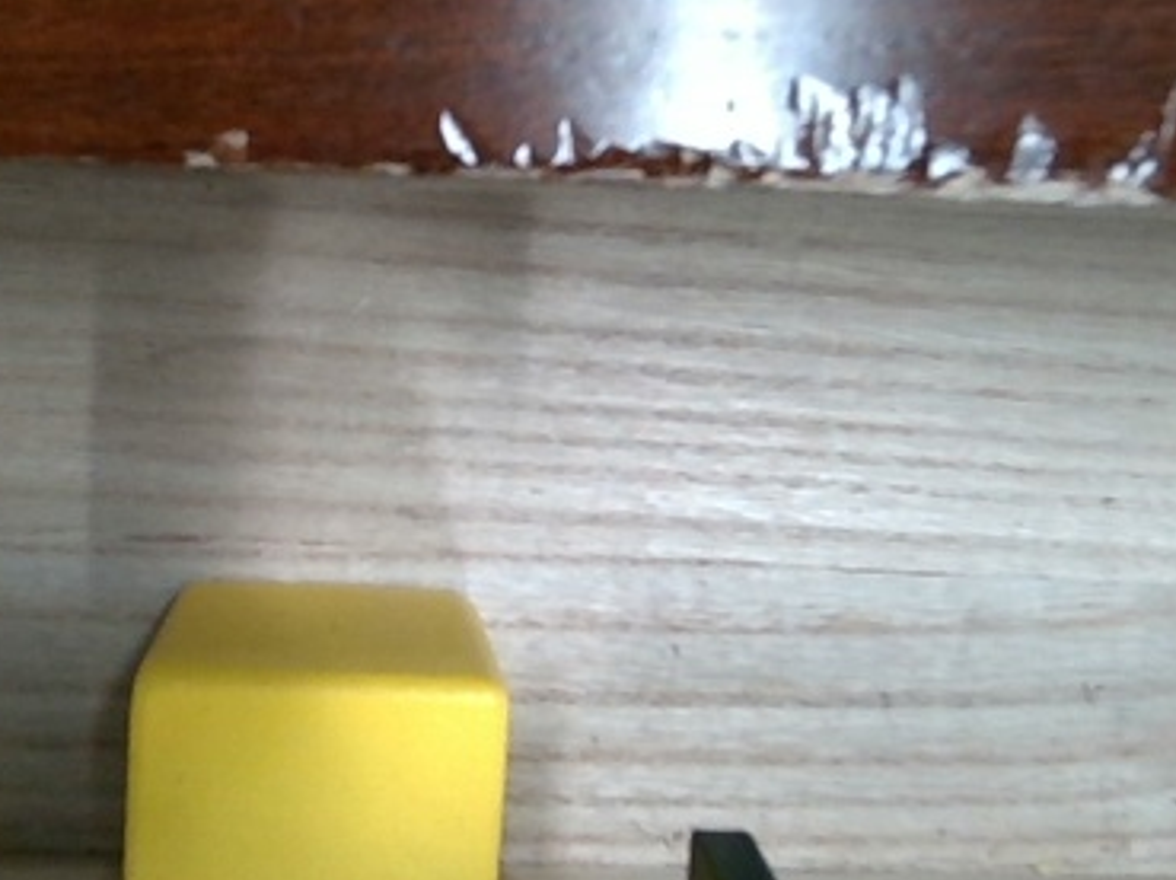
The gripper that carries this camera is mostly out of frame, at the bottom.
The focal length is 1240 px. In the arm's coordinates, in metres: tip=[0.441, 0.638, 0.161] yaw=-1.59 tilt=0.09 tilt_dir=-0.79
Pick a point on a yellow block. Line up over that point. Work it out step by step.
Yellow block: at (317, 725)
Going straight down, the gripper lands at: (338, 857)
Error right in the picture: about -0.002 m
Error up in the picture: about 0.018 m
Picture right, in the arm's axes = (cos(yaw), sin(yaw)) = (cos(-1.59), sin(-1.59)) = (-0.019, -1.000)
Picture up, in the arm's axes = (-sin(yaw), cos(yaw)) = (1.000, -0.019)
Move = error right * picture right + error up * picture up = -0.002 * (-0.019, -1.000) + 0.018 * (1.000, -0.019) = (0.018, 0.002) m
Target = tip + move = (0.441, 0.638) + (0.018, 0.002) = (0.459, 0.640) m
Length of the move = sqrt(0.018^2 + 0.002^2) = 0.018 m
Lined up before moving (within 0.02 m)? 0.018 < 0.02, so yes
